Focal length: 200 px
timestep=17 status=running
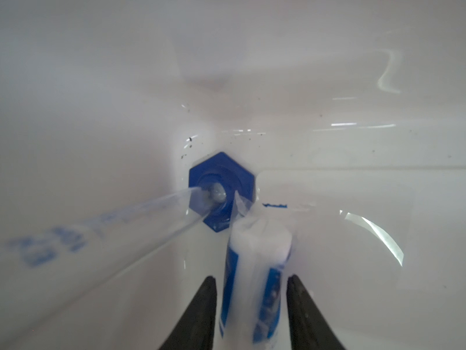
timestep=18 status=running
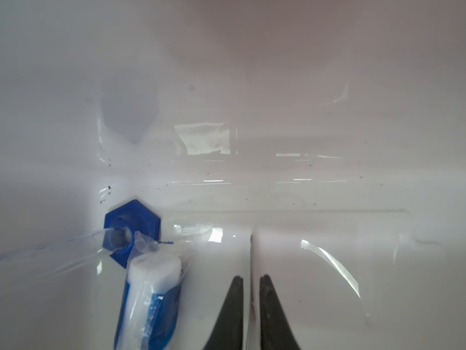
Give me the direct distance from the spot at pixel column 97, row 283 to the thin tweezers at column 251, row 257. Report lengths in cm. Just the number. 11.3
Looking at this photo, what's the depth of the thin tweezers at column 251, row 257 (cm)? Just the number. 13.4
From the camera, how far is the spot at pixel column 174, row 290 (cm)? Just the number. 12.4
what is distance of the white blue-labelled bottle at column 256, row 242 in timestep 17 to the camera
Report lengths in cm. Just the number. 8.5
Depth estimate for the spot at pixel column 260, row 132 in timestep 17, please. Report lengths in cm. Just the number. 10.5
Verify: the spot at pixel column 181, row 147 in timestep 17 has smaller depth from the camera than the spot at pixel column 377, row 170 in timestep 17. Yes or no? no
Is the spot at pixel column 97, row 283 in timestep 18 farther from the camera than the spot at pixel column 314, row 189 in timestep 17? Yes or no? yes
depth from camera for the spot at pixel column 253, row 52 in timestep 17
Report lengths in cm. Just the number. 10.2
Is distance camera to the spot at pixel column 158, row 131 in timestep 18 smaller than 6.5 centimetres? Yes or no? no
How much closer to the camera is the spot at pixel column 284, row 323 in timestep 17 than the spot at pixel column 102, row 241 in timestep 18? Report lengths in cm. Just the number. 3.3
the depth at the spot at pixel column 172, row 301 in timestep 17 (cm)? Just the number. 14.1
